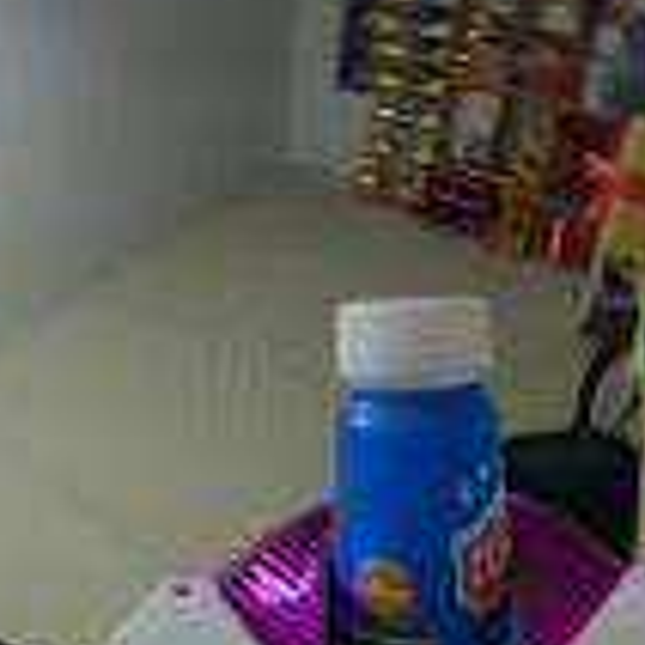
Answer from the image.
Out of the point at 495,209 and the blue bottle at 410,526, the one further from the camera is the point at 495,209.
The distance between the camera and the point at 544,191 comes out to 2.9 m.
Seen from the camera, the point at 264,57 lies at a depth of 3.2 m.
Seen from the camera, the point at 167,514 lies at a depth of 1.7 m.
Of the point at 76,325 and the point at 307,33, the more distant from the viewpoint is the point at 307,33.
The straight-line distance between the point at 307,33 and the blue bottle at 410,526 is 3.9 m.
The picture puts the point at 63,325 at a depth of 2.4 m.
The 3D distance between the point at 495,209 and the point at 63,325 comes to 2.6 m.
